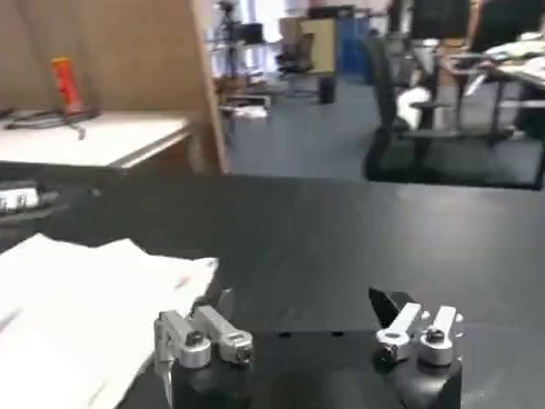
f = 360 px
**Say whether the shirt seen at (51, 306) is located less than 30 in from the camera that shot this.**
Yep.

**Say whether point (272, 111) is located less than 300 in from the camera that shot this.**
Yep.

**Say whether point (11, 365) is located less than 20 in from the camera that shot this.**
Yep.

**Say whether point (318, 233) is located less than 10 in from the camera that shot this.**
Nope.

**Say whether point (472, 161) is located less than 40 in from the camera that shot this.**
Nope.

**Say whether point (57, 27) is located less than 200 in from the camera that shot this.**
Yep.

